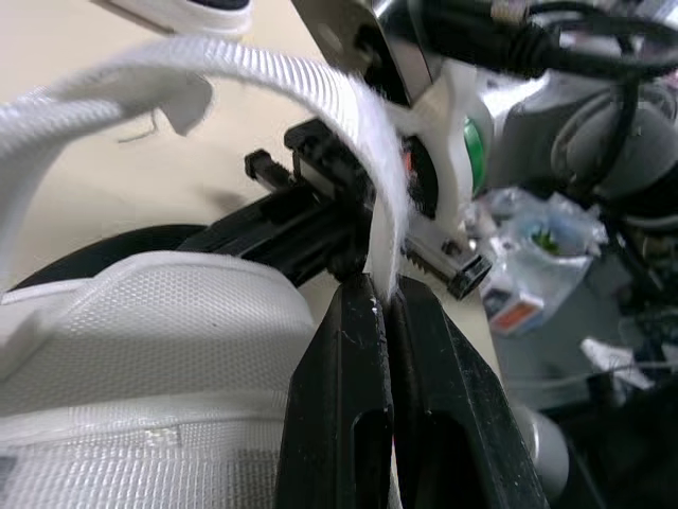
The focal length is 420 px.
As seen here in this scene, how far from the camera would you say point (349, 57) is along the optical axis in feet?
0.392

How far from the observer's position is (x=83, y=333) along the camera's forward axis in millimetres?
94

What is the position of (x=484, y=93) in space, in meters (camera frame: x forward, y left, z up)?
(0.166, -0.057, 0.064)

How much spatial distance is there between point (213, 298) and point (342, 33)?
0.077 m

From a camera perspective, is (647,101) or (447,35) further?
(647,101)

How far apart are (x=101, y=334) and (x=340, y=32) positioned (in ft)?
0.315

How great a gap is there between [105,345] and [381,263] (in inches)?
2.53

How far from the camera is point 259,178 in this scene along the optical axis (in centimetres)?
19.9

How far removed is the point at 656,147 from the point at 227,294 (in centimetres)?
20.5

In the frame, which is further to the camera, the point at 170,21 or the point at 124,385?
the point at 170,21

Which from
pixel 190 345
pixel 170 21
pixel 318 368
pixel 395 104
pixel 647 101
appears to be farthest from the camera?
pixel 170 21

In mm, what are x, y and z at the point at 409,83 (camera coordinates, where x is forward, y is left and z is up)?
(116, -19, 48)

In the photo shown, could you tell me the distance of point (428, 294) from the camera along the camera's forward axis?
0.264ft

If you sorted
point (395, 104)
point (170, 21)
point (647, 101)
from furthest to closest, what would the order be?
point (170, 21) > point (647, 101) > point (395, 104)

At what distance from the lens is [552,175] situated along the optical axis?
20.2 centimetres

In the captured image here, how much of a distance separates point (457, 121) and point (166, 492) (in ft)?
0.414

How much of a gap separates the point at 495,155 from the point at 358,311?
0.133 meters

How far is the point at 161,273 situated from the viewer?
106mm

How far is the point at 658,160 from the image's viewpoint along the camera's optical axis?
0.197 metres

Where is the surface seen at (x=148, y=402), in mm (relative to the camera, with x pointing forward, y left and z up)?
(82, 38, -29)

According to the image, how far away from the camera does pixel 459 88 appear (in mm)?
125

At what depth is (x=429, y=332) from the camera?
7.0cm
